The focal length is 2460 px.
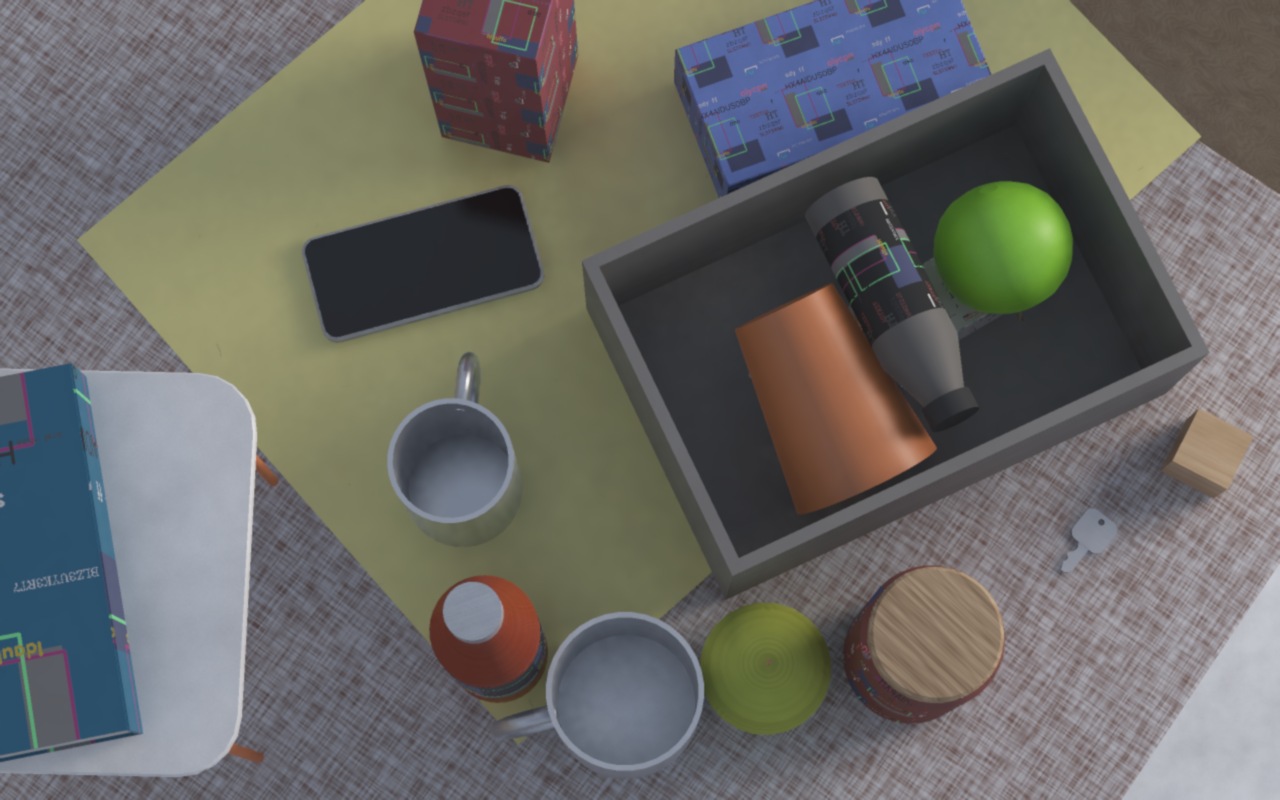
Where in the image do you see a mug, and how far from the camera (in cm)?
[456, 466], 150.0 cm

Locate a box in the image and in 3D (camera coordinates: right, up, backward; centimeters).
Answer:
(499,70), at (-7.9, 18.5, -138.2)

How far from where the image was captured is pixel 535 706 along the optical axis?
4.842ft

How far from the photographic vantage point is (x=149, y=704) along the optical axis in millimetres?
1254

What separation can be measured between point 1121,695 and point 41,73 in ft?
2.539

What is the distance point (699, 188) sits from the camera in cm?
153.8

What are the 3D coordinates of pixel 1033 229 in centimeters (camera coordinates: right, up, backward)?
(22.5, 9.8, -140.8)

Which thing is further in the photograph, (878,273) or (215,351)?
(215,351)

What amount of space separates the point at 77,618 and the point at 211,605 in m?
0.071

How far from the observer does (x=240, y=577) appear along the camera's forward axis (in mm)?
1266

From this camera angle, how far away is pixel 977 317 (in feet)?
4.853

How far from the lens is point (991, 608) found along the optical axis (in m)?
1.342

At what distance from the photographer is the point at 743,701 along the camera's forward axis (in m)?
1.414

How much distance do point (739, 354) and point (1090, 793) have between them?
33.8cm

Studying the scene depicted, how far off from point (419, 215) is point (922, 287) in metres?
0.326

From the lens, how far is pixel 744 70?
1.488 metres

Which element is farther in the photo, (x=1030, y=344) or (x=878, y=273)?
(x=1030, y=344)

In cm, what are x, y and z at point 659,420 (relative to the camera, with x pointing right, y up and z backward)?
(1.1, -1.2, -138.7)
